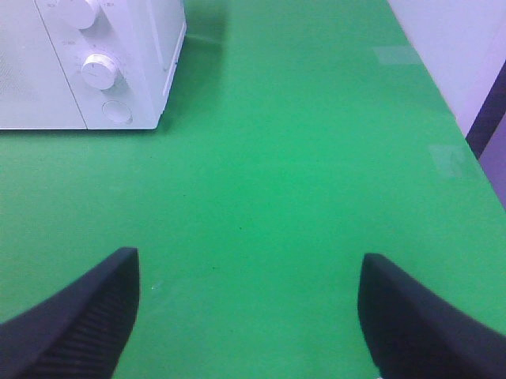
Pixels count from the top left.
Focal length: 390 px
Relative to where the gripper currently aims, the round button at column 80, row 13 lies 0.16 meters to the left and 0.08 meters up.
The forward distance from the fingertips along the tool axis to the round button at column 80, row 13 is 0.32 meters.
